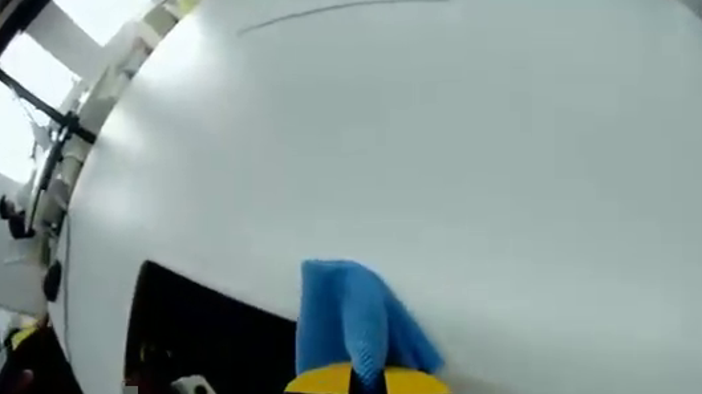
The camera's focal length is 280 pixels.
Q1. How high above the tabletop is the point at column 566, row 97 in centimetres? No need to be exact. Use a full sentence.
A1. The point at column 566, row 97 is 0 centimetres above the tabletop.

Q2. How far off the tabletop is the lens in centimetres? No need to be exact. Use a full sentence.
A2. The lens's height over the tabletop is 14 centimetres.

